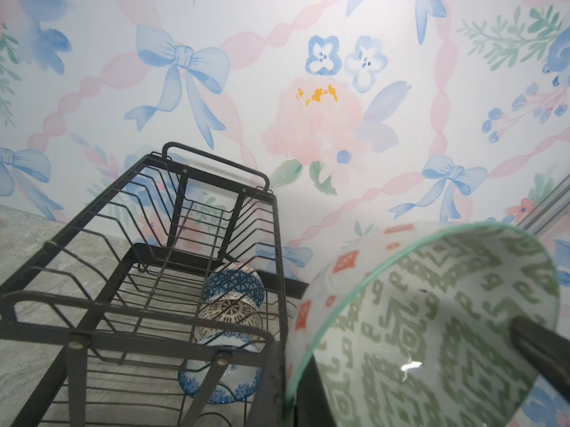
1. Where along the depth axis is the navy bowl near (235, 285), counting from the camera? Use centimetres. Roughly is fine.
40
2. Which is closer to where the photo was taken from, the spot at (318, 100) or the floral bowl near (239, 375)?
floral bowl near (239, 375)
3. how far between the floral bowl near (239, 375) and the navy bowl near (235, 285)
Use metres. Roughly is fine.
0.13
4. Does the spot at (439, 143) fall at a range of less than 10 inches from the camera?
No.
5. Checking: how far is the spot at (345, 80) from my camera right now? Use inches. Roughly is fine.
17
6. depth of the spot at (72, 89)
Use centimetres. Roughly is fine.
41
